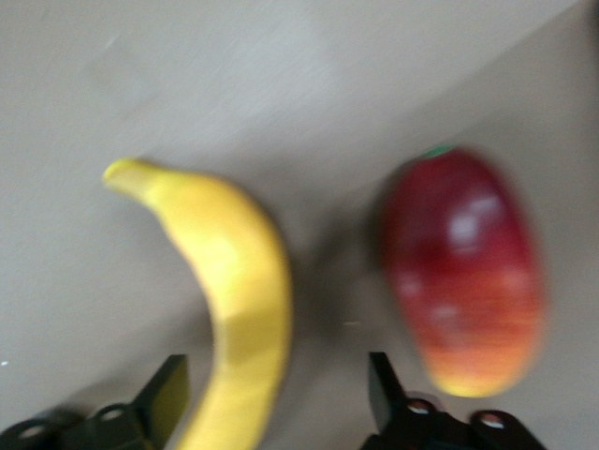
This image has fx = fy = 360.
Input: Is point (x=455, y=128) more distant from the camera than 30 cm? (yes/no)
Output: no
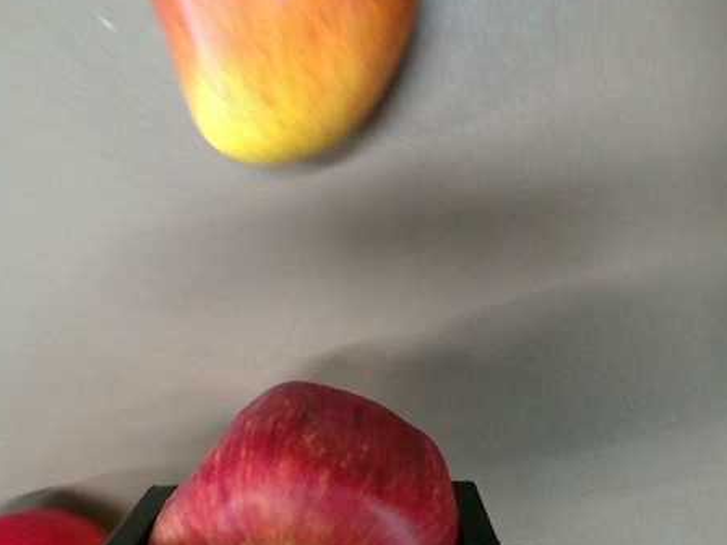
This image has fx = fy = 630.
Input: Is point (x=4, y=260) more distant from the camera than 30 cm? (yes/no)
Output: no
